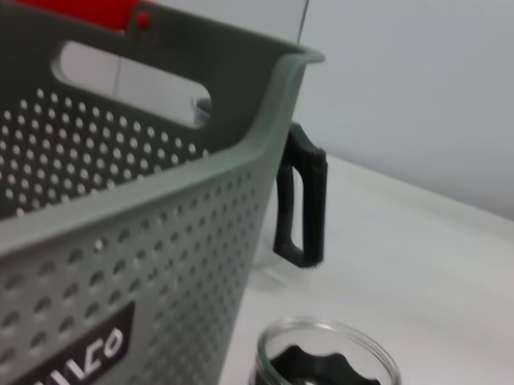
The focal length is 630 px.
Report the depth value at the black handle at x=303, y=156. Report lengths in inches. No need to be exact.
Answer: 19
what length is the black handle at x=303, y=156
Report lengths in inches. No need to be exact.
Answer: 4
